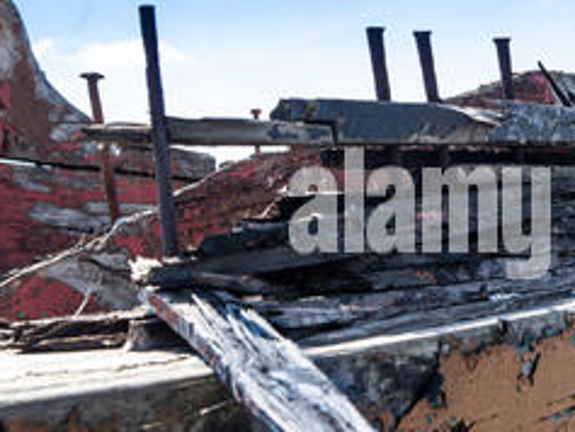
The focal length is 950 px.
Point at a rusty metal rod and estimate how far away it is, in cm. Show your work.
Location: (158, 132)
Edges: (146, 6), (173, 256)
Span in the image = sqrt((173 - 146)**2 + (256 - 6)**2) = 251 px
Actual span ~ 32.8 cm
Depth = focal length * actual span / span in the image = 950 * 32.8 / 251 = 124.1 cm
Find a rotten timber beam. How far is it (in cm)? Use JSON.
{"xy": [425, 129], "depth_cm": 145.7}
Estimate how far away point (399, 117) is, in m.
1.43
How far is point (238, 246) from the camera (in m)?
1.27
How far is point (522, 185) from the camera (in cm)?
157.2
